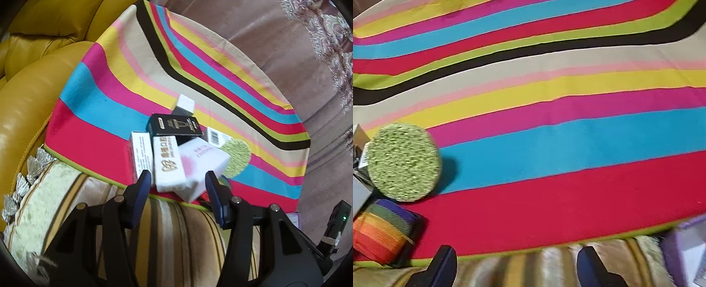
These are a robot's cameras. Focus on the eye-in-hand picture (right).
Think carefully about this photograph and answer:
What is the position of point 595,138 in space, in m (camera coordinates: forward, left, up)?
(0.242, -0.066, 0.006)

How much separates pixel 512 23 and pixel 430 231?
0.441 metres

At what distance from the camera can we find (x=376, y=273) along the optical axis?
15.3 centimetres

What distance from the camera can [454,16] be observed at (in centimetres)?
51.2

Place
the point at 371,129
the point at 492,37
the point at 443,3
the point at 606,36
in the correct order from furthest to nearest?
1. the point at 443,3
2. the point at 492,37
3. the point at 606,36
4. the point at 371,129

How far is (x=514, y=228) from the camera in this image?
0.629 ft

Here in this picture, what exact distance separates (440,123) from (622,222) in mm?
242

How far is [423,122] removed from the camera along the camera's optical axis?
0.312 metres

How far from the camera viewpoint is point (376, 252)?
16.1 centimetres

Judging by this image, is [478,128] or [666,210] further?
[478,128]

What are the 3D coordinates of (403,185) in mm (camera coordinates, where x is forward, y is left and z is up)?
(213, 121, -37)

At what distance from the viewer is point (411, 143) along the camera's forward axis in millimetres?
208

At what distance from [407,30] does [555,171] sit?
1.714 feet

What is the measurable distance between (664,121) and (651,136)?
0.033 meters

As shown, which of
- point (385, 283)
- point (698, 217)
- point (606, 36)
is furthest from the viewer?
point (606, 36)

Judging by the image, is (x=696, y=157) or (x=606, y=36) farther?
(x=606, y=36)

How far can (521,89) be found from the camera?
0.317 meters

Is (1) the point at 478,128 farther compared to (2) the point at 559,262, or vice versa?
(1) the point at 478,128

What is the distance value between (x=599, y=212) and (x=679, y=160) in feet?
0.330

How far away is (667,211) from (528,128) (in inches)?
6.37

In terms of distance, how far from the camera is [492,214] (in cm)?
20.4

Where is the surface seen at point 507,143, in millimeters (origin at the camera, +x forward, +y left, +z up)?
(257, 23, 0)

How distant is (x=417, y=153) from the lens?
0.210 m
